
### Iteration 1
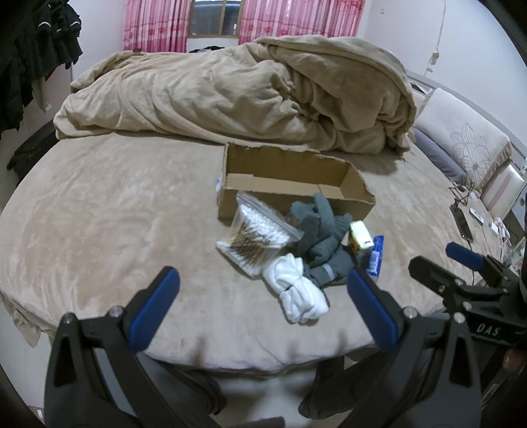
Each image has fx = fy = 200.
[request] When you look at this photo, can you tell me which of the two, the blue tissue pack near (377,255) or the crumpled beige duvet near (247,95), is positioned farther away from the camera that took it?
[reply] Farther: the crumpled beige duvet
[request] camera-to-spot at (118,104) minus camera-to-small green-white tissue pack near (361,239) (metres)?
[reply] 0.142 meters more distance.
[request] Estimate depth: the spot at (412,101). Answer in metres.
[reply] Approximately 0.372 meters.

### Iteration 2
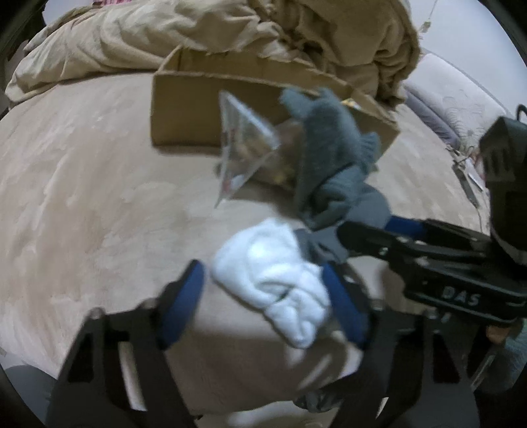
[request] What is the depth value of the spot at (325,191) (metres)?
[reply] The spot at (325,191) sits about 0.129 meters away.
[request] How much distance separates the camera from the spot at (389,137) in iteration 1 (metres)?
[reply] The camera is 0.652 meters from the spot at (389,137) in iteration 1.
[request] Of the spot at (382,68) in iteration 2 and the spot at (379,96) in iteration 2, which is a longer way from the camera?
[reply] Looks like the spot at (379,96) in iteration 2.
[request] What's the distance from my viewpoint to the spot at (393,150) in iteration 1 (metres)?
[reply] I'd estimate 0.736 meters.
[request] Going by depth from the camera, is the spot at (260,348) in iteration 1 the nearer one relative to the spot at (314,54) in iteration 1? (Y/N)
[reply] Y
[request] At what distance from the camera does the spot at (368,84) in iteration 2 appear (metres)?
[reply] Looks like 0.424 meters.
